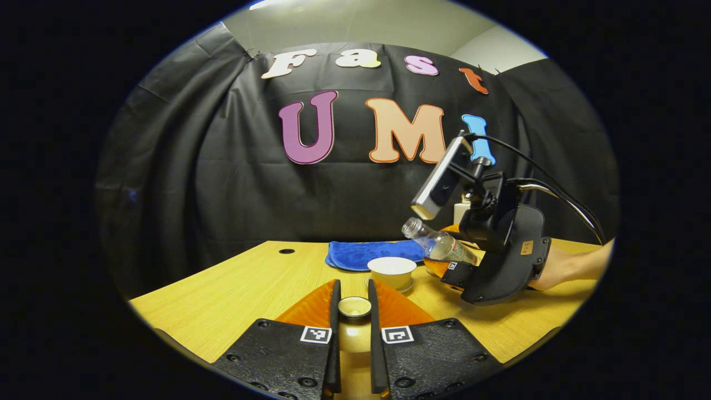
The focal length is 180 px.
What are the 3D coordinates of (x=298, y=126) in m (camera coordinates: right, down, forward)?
(-0.230, -0.362, 0.645)

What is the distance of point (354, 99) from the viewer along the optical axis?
2.119 ft

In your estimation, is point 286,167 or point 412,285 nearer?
point 412,285

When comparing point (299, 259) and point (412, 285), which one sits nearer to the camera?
point (412, 285)

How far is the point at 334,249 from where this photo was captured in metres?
0.496

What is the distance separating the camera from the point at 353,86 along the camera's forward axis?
646mm

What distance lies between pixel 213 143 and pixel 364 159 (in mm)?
672

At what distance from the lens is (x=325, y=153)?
0.646 metres

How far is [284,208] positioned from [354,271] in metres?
0.428

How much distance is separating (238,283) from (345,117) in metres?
0.726

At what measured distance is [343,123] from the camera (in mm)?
649

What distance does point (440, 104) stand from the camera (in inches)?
25.69

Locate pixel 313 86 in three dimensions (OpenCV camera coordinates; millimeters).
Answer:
(-191, -622, 644)

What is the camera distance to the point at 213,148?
552mm

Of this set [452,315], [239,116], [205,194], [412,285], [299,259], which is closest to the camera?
[452,315]

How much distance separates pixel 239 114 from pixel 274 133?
9.78 inches

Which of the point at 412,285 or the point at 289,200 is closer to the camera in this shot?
the point at 412,285

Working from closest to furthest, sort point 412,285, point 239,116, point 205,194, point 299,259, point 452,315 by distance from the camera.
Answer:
point 452,315 → point 412,285 → point 299,259 → point 205,194 → point 239,116

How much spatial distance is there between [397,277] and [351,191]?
459 millimetres

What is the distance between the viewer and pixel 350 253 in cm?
45.8

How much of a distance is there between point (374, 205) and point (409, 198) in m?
0.144

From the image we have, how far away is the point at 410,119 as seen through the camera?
65.1 centimetres

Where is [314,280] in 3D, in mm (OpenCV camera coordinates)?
(-85, 186, 341)
